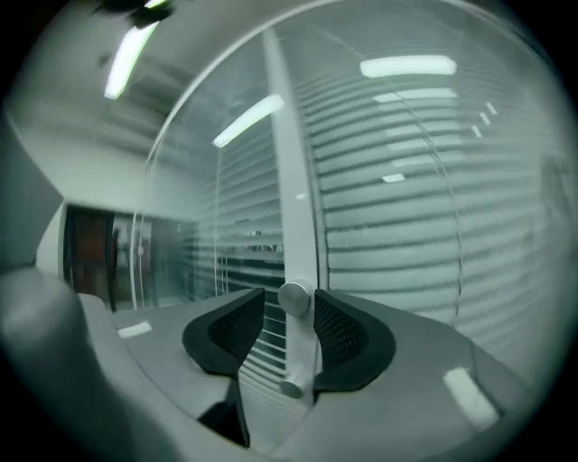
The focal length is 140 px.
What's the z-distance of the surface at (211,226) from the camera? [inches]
I'd say 9.7 inches.
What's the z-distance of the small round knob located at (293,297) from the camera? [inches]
I'd say 4.3 inches.
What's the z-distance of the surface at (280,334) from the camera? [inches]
I'd say 6.1 inches.
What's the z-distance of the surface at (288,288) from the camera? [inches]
I'd say 4.4 inches.
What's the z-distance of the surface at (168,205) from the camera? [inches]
I'd say 16.3 inches.
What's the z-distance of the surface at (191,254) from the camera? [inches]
I'd say 11.2 inches.
